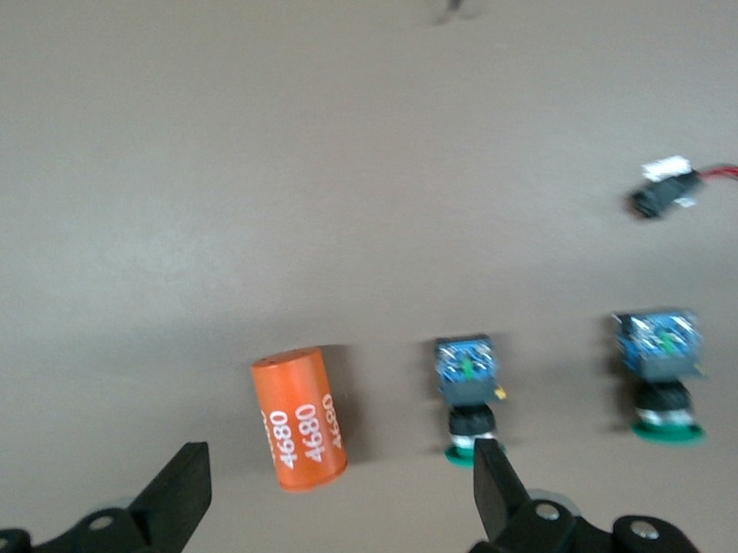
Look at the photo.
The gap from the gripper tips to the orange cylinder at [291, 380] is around 10.8cm.
